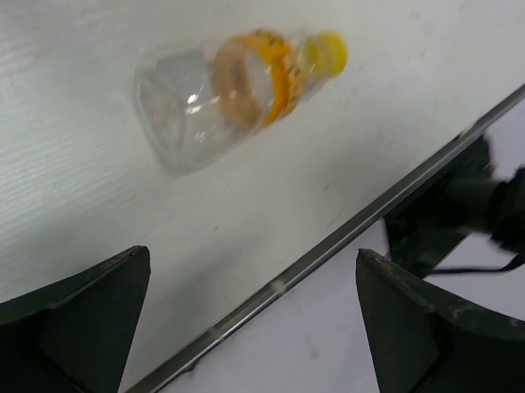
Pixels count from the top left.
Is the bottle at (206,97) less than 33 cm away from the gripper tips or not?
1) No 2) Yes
2
